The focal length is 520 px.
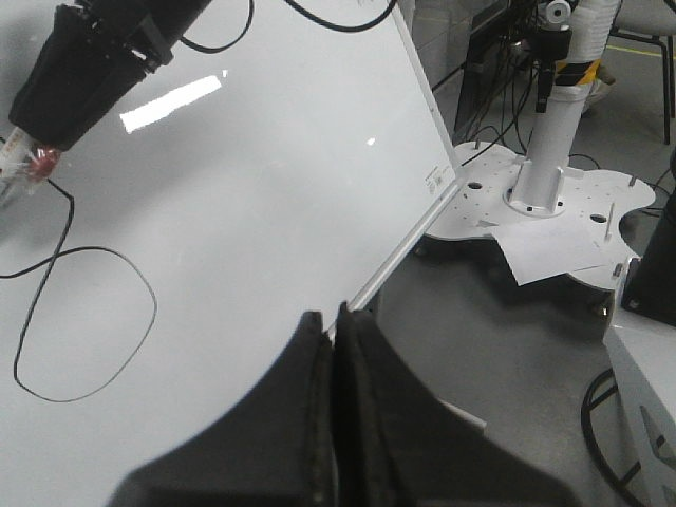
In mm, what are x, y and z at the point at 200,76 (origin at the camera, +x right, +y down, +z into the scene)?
(-123, -136, 460)

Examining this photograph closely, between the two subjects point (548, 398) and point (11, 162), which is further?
point (548, 398)

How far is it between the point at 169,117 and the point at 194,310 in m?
0.16

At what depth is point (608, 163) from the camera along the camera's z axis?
2584 mm

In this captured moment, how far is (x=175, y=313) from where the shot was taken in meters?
0.42

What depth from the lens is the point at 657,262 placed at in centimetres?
46.3

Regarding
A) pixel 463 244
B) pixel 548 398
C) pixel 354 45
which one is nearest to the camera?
pixel 354 45

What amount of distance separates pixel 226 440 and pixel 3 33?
0.38 metres

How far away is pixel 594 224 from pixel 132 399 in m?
1.89

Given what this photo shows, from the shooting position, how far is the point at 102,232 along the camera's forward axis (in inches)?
15.07

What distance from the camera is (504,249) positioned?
1.78m

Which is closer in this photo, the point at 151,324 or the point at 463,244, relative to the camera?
the point at 151,324

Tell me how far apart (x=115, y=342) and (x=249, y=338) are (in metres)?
0.12

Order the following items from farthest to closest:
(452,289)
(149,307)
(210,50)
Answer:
(452,289), (210,50), (149,307)

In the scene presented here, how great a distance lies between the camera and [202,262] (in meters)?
0.44

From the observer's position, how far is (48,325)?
0.35 metres

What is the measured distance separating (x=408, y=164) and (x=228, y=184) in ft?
1.02

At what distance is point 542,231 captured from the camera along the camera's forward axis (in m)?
1.87

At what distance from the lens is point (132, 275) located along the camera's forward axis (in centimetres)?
39.5

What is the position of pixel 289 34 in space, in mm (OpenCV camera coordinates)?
(-52, -208, 552)

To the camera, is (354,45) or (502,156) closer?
(354,45)

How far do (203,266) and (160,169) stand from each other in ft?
0.29

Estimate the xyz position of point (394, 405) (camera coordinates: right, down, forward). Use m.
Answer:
(0.008, 0.026, 0.077)
